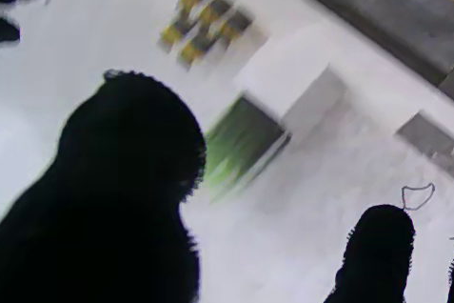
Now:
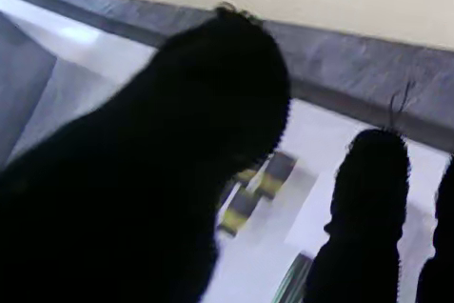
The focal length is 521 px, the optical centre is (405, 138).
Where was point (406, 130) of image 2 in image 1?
[351, 20]
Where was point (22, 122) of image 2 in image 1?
out of view
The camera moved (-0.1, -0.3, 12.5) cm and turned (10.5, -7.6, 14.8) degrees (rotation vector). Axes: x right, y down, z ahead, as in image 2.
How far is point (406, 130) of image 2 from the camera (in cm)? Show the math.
In image 1: (351, 20)
Lens distortion: small
With the camera's turn undone = (351, 20) rotated by (-10.5, 7.6, -14.8) degrees = (405, 125)
Shift in y = 125 − 130 = -5 px, too small to triangulate
Depth by eye ≈ 44.5 cm
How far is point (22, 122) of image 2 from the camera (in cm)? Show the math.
In image 1: out of view, so can't triangulate
Depth by eye ≈ 88.7 cm
